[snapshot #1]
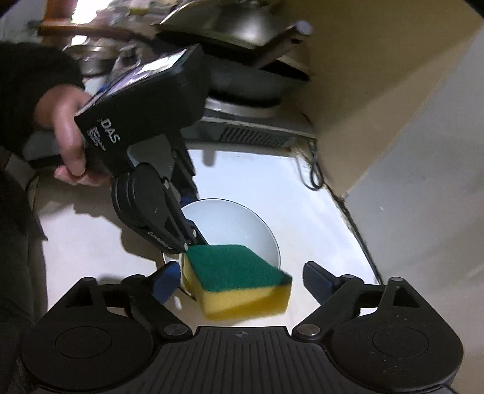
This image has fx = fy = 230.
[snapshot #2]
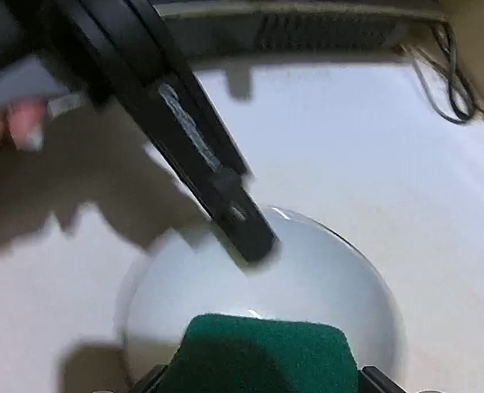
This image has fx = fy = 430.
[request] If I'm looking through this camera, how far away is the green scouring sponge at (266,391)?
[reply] Roughly 4.3 inches
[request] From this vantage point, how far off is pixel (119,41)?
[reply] Roughly 4.0 inches
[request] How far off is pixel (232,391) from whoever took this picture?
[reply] Roughly 4.3 inches
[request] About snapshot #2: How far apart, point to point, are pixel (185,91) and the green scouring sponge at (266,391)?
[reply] Roughly 3.4 inches
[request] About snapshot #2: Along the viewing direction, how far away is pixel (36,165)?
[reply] Roughly 10.6 inches
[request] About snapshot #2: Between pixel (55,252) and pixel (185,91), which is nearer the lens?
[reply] Pixel (185,91)
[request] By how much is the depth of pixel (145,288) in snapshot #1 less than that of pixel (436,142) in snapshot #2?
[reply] 10.3 inches
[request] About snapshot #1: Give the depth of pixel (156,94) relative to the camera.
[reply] Roughly 3.7 inches
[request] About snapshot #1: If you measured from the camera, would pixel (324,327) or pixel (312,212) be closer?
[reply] Pixel (324,327)
